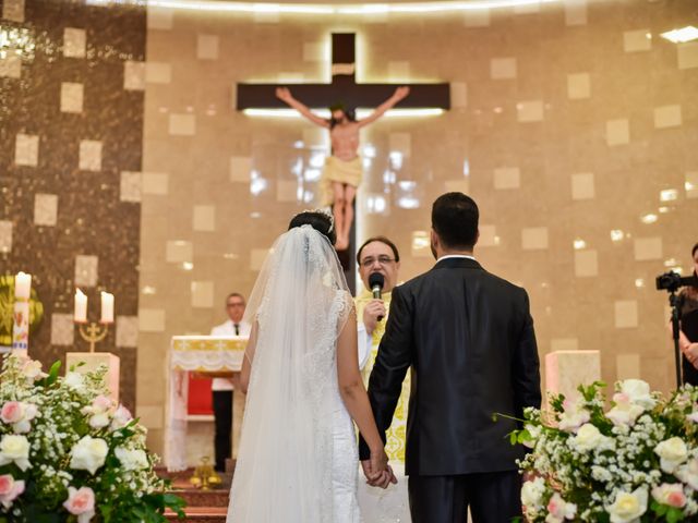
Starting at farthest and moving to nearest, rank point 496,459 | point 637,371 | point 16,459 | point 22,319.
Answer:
point 637,371 > point 22,319 > point 496,459 > point 16,459

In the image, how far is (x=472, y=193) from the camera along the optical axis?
10664 mm

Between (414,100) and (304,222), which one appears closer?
(304,222)

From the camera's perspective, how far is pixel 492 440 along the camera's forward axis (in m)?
3.61

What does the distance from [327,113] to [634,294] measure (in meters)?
3.87

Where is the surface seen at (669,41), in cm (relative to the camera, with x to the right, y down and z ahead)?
(343, -236, 1029)

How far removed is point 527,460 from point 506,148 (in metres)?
7.99

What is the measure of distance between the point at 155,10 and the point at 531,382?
844 centimetres

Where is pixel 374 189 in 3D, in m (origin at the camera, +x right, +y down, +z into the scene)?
(0.29, -0.82, 10.80)

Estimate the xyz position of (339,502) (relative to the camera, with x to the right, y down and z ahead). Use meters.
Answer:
(-0.04, 0.96, 3.81)

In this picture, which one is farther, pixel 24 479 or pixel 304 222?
pixel 304 222

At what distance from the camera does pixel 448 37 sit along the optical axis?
36.3 ft

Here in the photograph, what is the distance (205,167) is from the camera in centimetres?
1081

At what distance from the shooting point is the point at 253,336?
405 cm

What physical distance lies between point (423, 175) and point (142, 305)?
3.42 meters

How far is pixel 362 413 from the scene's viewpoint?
3.81m

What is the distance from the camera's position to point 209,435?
32.8ft

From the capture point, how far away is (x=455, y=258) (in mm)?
3801

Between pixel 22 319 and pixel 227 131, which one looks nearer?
pixel 22 319

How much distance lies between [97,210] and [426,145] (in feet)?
12.2

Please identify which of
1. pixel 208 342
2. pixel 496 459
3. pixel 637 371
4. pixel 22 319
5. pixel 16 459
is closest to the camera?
pixel 16 459

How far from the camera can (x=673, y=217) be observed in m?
9.88

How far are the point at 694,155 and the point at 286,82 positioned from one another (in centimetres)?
453
